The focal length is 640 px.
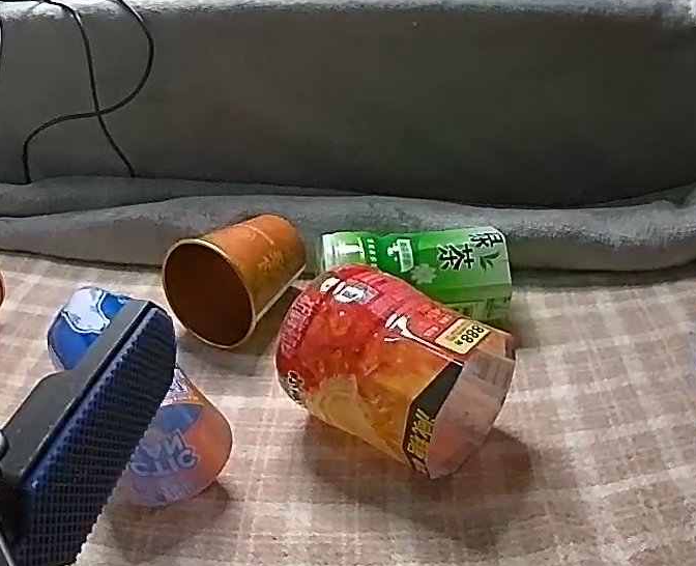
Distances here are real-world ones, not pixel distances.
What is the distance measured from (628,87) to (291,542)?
0.40m

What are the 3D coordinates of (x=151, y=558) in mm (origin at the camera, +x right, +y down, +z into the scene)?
(-93, 133, 271)

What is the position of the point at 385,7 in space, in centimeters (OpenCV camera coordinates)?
(2.5, -19.6, 42.8)

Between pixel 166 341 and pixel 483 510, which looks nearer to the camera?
pixel 166 341

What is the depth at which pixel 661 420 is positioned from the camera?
0.32 m

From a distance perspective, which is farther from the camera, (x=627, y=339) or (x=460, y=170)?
(x=460, y=170)

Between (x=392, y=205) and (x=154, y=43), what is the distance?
8.68 inches

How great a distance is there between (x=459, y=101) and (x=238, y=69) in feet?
0.55

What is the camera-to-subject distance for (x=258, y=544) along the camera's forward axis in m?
0.28

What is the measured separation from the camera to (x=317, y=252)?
0.46 meters

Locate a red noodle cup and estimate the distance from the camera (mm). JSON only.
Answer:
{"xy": [394, 367], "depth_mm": 284}

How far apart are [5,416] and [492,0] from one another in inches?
17.12

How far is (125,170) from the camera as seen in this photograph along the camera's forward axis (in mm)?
508

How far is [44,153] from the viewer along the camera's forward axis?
509 mm

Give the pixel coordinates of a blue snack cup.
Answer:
[155,429]

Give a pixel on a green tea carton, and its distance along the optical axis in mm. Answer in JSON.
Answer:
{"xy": [430, 258], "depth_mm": 387}

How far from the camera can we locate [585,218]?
0.44 metres

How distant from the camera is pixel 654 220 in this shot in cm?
43.6

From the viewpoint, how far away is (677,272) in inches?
17.31

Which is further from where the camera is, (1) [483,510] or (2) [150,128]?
(2) [150,128]
